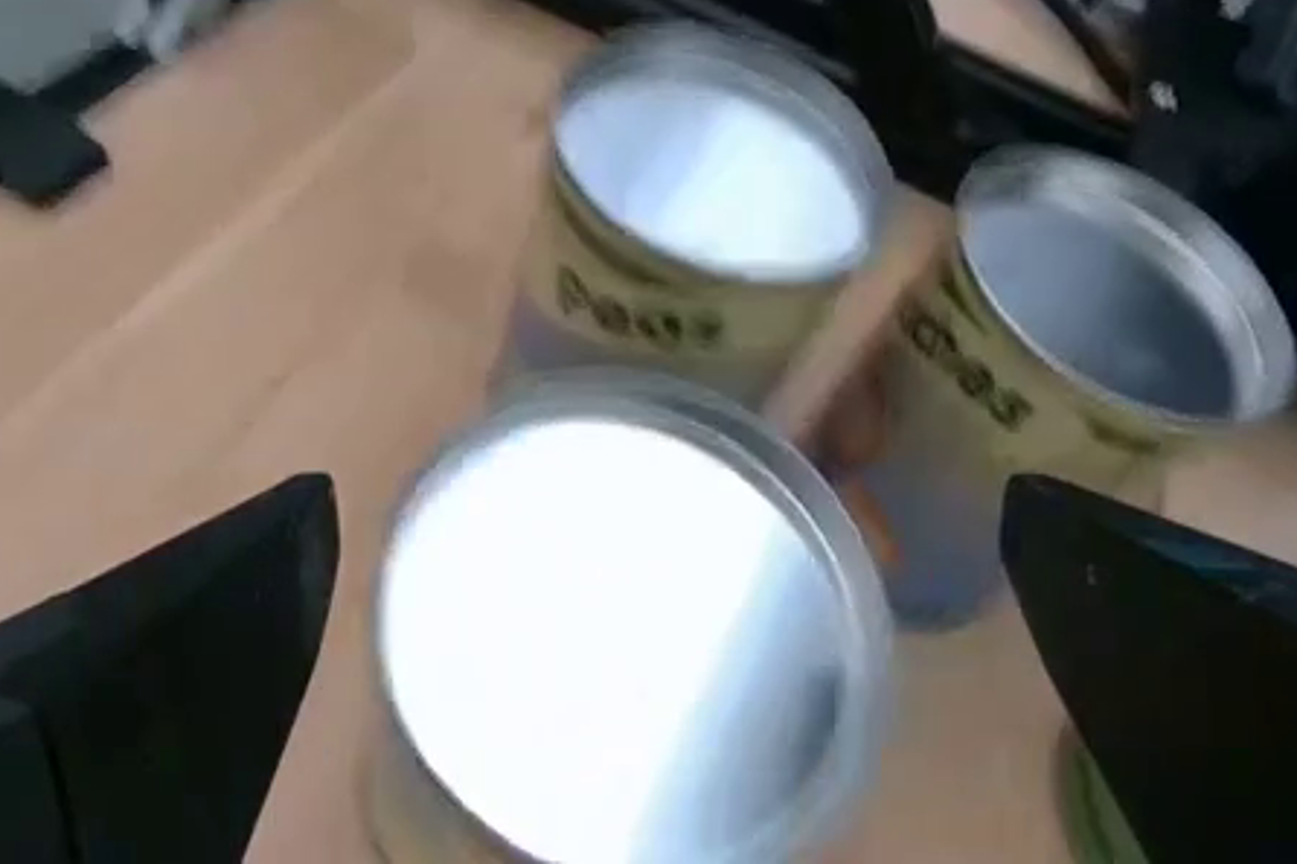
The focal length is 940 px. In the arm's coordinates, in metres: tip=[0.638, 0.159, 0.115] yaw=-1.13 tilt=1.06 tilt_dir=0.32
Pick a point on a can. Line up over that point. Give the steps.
Can: pixel (638, 621)
Where the gripper would land: (651, 565)
Error right in the picture ≈ -0.003 m
Error up in the picture ≈ -0.008 m
Picture right, in the arm's axes = (cos(yaw), sin(yaw)) = (cos(-1.13), sin(-1.13)) = (0.427, -0.904)
Picture up, in the arm's axes = (-sin(yaw), cos(yaw)) = (0.904, 0.427)
Move = error right × picture right + error up × picture up = -0.003 × (0.427, -0.904) + (-0.008) × (0.904, 0.427) = (-0.009, -0.001) m
Goal = tip + move = (0.638, 0.159) + (-0.009, -0.001) = (0.629, 0.158) m
Distance to move = √((-0.009)² + (-0.001)²) = 0.009 m
Lined up before moving (within 0.02 m)? 0.009 < 0.02, so yes
